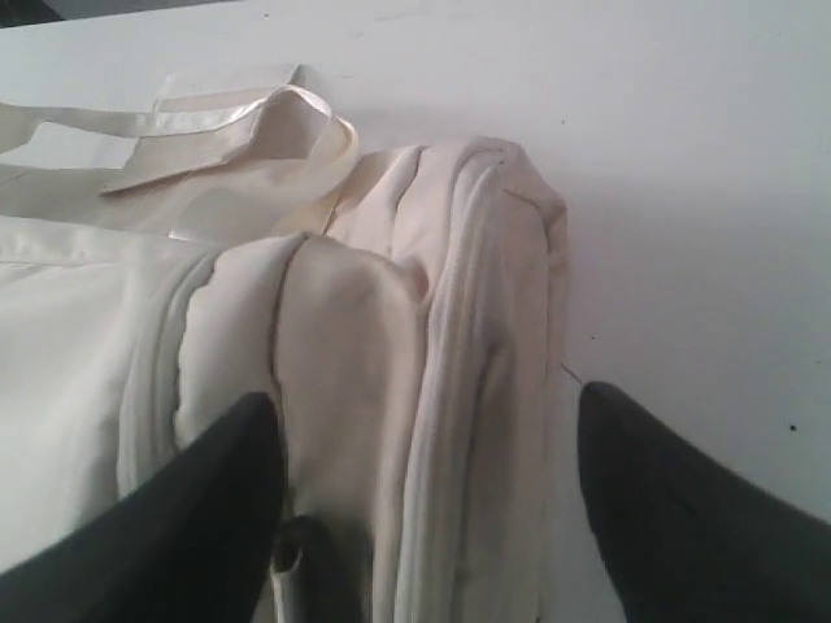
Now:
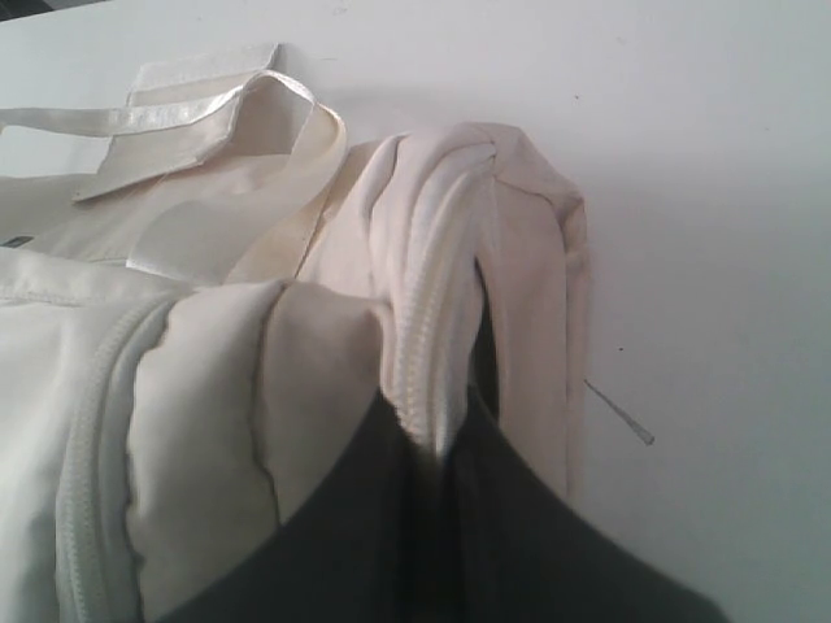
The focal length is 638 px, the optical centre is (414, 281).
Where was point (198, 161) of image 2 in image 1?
[222, 161]
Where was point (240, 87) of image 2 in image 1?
[264, 99]
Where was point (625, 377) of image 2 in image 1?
[597, 361]
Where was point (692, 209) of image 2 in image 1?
[659, 221]
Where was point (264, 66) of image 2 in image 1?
[285, 82]
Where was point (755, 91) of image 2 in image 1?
[715, 123]
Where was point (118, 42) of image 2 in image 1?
[146, 52]
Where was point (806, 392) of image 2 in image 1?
[749, 377]
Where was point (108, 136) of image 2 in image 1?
[134, 137]
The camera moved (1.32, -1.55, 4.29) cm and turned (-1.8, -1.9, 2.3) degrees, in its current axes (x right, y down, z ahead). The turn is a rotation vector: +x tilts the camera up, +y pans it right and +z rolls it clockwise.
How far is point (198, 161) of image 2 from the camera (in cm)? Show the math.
In image 1: (222, 161)
Lens distortion: small
Corrected for the turn = (222, 161) rotated by (1.8, 1.9, -2.3) degrees = (239, 149)
Shift in x = 239 − 198 = 41 px
Pixels from centre = 239 − 414 = -175 px
Depth = (focal length × move right − pixels from centre × move ahead) ÷ shift = (638 × 1.32 − (-175) × 4.29) ÷ 41 = (842.16 − (-750.75)) ÷ 41 = 1592.91 ÷ 41 = 38.9 cm
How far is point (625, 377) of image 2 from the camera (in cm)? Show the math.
In image 1: (597, 361)
Lens distortion: small
Corrected for the turn = (597, 361) rotated by (1.8, 1.9, -2.3) degrees = (622, 334)
Shift in y = 334 − 377 = -43 px
Pixels from centre = 334 − 281 = 53 px
Depth = (focal length × move down − pixels from centre × move ahead) ÷ shift = (638 × (-1.55) − 53 × 4.29) ÷ (-43) = (-988.9 − 227.37) ÷ (-43) = -1216.27 ÷ (-43) = 28.3 cm
